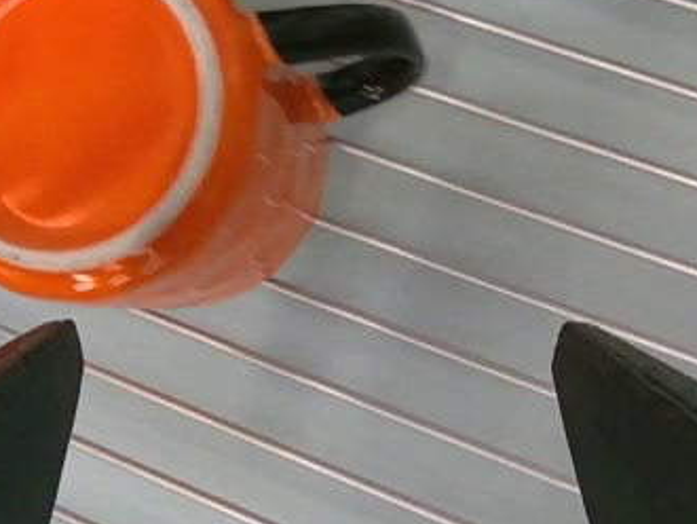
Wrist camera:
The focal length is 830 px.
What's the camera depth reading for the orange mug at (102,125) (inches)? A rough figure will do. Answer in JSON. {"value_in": 7}
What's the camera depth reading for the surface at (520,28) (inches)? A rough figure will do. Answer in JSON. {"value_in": 11}
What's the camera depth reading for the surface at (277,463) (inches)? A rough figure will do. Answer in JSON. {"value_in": 12}
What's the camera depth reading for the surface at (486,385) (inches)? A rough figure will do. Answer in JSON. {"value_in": 11}
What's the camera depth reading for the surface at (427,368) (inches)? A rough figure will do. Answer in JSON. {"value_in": 11}
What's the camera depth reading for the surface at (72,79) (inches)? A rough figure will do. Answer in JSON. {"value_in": 7}
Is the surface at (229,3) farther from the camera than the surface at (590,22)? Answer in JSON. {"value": false}
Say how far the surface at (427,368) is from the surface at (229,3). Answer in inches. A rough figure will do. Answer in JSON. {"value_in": 6}
